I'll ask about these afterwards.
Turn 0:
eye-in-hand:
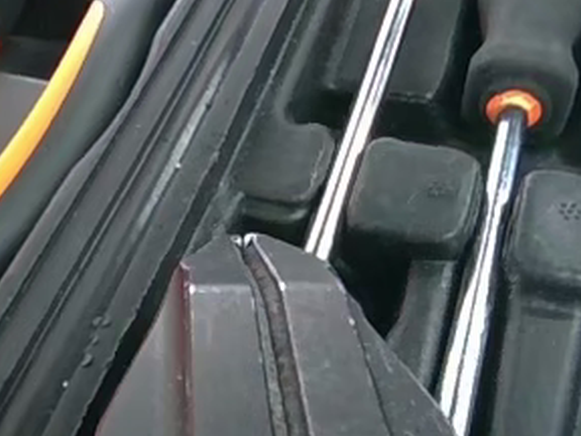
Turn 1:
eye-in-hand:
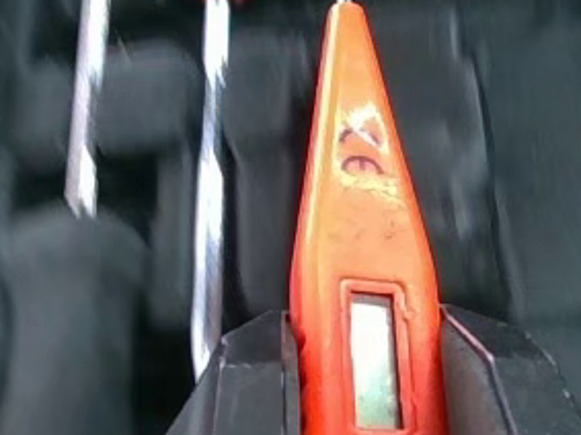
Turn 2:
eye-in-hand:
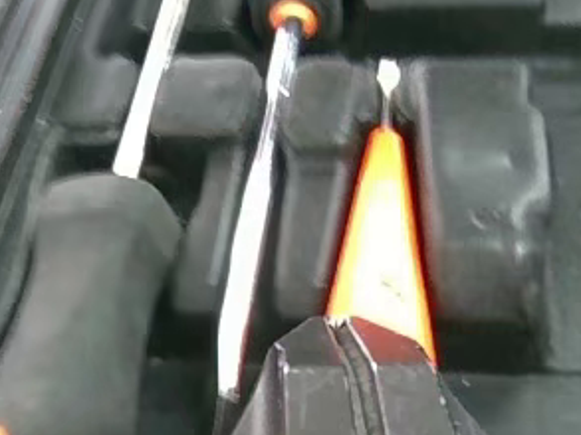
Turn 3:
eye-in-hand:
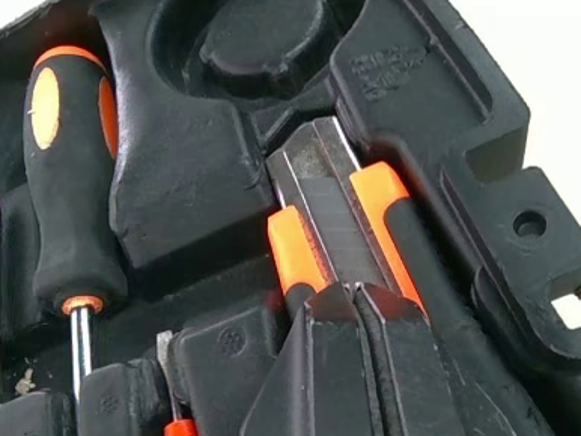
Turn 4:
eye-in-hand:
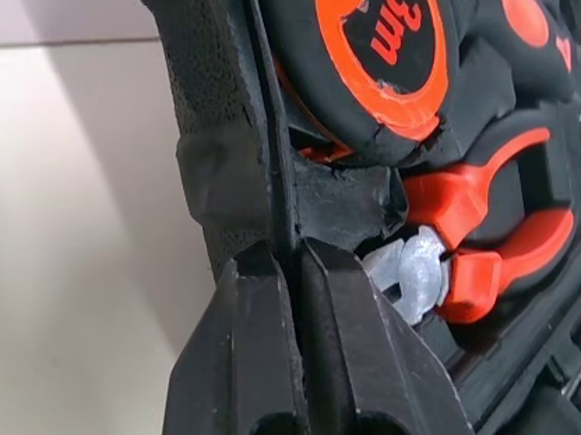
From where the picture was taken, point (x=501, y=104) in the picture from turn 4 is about 17cm away.
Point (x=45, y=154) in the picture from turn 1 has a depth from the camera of 15cm.
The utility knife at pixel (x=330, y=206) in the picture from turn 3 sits 11cm from the camera.
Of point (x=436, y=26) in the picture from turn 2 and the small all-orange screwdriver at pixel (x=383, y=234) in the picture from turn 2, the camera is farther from point (x=436, y=26) in the picture from turn 2.
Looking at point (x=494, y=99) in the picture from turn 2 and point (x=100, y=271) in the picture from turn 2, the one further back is point (x=494, y=99) in the picture from turn 2.
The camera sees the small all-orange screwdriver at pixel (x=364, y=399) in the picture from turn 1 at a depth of 8cm.
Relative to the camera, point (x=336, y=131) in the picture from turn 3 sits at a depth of 13cm.
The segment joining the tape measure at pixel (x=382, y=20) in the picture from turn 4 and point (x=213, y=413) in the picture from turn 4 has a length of 9cm.
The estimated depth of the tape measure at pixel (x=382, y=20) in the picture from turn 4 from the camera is 12cm.
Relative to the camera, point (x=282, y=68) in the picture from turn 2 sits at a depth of 15cm.
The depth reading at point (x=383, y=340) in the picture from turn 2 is 12cm.
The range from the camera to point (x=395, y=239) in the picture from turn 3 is 11cm.
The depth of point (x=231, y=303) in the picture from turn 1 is 13cm.
